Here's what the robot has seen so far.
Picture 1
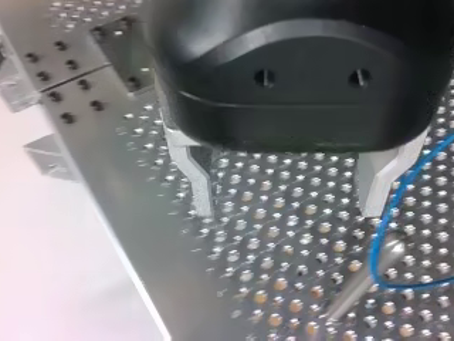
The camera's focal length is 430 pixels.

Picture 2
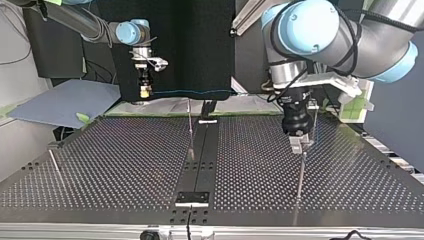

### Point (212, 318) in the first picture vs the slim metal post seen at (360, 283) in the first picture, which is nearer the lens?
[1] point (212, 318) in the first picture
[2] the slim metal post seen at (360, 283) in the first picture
[2] the slim metal post seen at (360, 283) in the first picture

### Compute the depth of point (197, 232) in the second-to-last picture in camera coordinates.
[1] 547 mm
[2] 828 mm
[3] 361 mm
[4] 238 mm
[3] 361 mm

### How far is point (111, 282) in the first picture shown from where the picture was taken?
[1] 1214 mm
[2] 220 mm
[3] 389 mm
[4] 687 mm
[3] 389 mm

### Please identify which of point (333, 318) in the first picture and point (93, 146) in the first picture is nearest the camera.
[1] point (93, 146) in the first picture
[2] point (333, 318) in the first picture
[2] point (333, 318) in the first picture

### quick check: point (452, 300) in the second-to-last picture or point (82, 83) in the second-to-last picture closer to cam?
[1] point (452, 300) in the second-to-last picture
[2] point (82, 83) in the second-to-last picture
[1] point (452, 300) in the second-to-last picture

